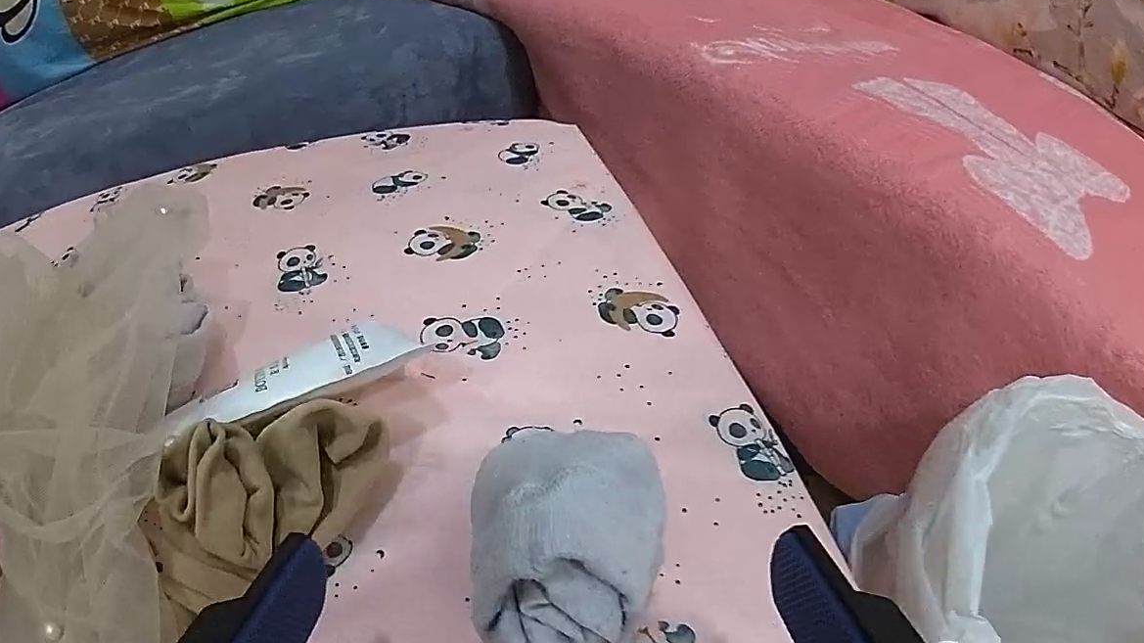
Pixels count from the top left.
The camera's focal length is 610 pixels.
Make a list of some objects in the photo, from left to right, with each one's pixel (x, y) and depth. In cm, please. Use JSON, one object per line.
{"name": "khaki cloth", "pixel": [228, 494], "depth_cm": 14.0}
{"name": "white plastic packet", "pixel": [353, 356], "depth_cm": 18.7}

